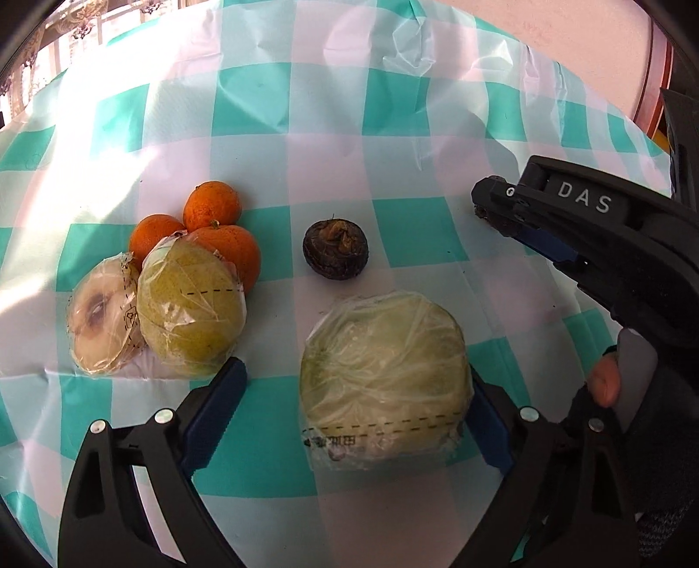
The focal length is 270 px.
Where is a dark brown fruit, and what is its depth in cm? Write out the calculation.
Pixel: (336, 247)
Edge pixels: (302, 249), (368, 249)
Span in the image = 368 - 302 = 66 px
Physical span ≈ 3.5 cm
Distance from the camera = focal length * physical span / span in the image = 270 * 3.5 / 66 = 14.3 cm
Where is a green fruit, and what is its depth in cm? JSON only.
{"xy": [190, 304], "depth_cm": 8.4}
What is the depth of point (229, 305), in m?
0.091
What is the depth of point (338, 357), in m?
0.084
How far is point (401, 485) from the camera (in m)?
0.089
